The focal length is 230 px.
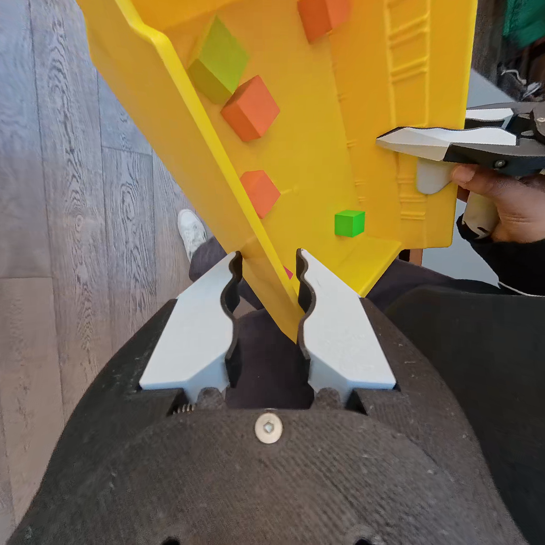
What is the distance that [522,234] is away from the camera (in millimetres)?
209

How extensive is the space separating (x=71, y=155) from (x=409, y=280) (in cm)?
112.4

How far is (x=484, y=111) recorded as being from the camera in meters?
0.202

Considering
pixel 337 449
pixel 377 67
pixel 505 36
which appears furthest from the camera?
pixel 505 36

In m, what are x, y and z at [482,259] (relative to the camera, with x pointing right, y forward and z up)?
(0.580, 0.633, 0.035)

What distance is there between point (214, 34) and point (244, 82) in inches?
1.17

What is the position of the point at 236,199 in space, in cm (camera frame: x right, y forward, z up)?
(-1.5, 9.5, 3.0)

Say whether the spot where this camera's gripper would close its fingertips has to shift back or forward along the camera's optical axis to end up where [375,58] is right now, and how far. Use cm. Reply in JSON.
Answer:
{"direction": "forward", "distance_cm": 3.9}

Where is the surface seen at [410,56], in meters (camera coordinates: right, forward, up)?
(0.109, 0.180, 0.170)

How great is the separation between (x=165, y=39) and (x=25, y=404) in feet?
4.265

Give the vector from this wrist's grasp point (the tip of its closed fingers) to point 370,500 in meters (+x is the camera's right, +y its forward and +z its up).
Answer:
(0.017, -0.112, -0.055)

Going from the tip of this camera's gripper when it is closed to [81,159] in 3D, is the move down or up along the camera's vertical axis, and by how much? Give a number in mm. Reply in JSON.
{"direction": "up", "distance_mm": 395}

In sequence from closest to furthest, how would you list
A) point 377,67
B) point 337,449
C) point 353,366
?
point 337,449 < point 353,366 < point 377,67

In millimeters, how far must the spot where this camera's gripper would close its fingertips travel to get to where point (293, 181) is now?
93

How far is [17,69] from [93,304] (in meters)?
0.804

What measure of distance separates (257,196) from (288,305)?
0.279ft

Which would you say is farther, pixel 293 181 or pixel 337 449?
pixel 293 181

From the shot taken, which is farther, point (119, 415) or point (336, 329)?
point (336, 329)

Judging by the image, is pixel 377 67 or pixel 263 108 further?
pixel 377 67

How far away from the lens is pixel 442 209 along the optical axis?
0.238 metres

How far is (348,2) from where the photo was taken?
176 millimetres

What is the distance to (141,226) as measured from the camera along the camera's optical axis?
941 millimetres

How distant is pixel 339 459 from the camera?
4.6 cm

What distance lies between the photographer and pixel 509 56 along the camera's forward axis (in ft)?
6.756

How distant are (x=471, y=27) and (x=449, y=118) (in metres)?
0.053

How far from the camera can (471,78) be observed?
0.574 meters

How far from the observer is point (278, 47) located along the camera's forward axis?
0.171m
